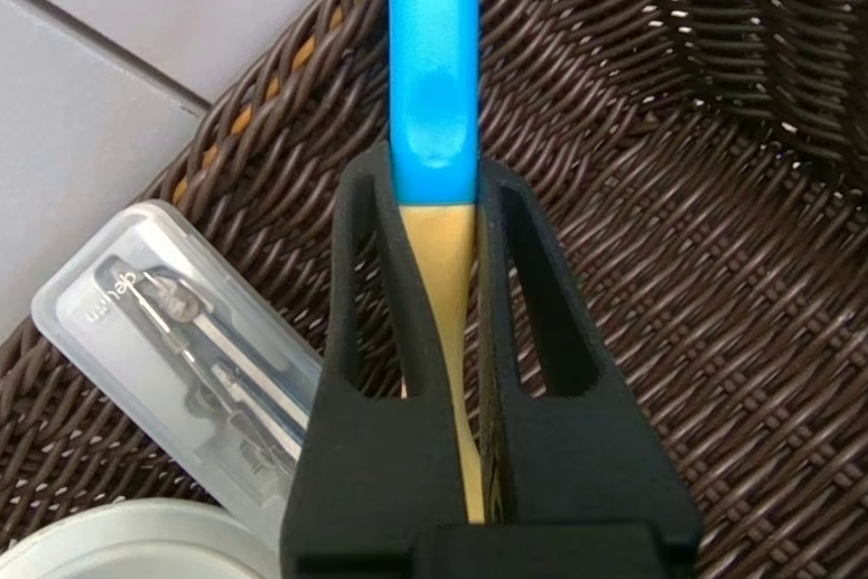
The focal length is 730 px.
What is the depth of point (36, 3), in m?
0.137
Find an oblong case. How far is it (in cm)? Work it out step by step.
Position in the image: (192, 355)
Endpoints: (152, 438), (281, 318)
Apparent size = √((281 − 152)² + (438 − 318)²) = 176 px
Physical size ≈ 3.7 cm
Distance from the camera = focal length × physical size / apparent size = 730 × 3.7 / 176 = 15.3 cm
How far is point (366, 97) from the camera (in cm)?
17.5
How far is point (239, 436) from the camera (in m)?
0.155
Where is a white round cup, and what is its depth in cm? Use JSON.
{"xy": [132, 557], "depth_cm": 18.6}
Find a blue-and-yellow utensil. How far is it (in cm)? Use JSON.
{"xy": [435, 18], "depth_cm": 11.7}
